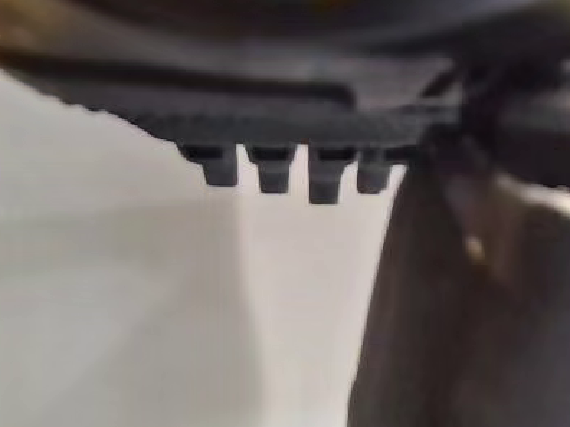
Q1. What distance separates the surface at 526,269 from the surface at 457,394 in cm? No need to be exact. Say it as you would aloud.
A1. two centimetres

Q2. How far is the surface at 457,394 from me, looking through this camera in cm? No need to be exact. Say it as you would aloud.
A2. five centimetres

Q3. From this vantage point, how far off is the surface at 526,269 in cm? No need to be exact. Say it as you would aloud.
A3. four centimetres

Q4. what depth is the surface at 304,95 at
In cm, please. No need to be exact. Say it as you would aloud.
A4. five centimetres

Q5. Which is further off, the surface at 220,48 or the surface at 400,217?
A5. the surface at 400,217

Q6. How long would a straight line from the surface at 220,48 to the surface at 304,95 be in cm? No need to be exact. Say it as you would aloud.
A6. one centimetre

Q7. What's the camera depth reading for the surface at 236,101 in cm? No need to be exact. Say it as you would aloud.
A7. five centimetres

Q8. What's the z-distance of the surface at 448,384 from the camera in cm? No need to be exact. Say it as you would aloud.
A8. five centimetres

